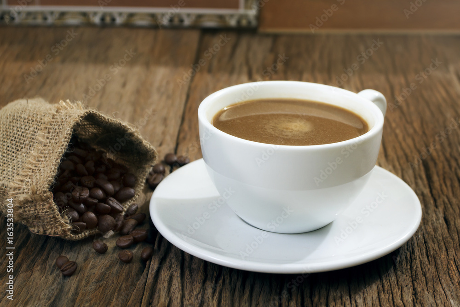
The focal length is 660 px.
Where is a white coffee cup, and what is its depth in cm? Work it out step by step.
Pixel: (290, 168)
Endpoints: (206, 166), (377, 153)
Size in pixels = √((377 - 206)² + (166 - 153)²) = 171 px
Physical size ≈ 9.1 cm
Distance from the camera = focal length · physical size / size in pixels = 660 · 9.1 / 171 = 35.1 cm
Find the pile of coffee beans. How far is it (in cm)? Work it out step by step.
Pixel: (92, 188)
Endpoints: (72, 138), (107, 231)
Size in pixels = √((107 - 72)² + (231 - 138)²) = 99 px
Physical size ≈ 5.9 cm
Distance from the camera = focal length · physical size / size in pixels = 660 · 5.9 / 99 = 39.3 cm
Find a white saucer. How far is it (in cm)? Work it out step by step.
Pixel: (282, 249)
Endpoints: (153, 222), (415, 231)
Size in pixels = √((415 - 153)² + (231 - 222)²) = 262 px
Physical size ≈ 14.3 cm
Distance from the camera = focal length · physical size / size in pixels = 660 · 14.3 / 262 = 36.0 cm
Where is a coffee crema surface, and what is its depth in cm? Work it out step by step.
Pixel: (290, 122)
Endpoints: (213, 119), (367, 126)
Size in pixels = √((367 - 213)² + (126 - 119)²) = 154 px
Physical size ≈ 9.0 cm
Distance from the camera = focal length · physical size / size in pixels = 660 · 9.0 / 154 = 38.6 cm
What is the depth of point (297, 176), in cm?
33.8
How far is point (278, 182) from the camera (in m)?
0.34
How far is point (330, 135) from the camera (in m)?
0.37
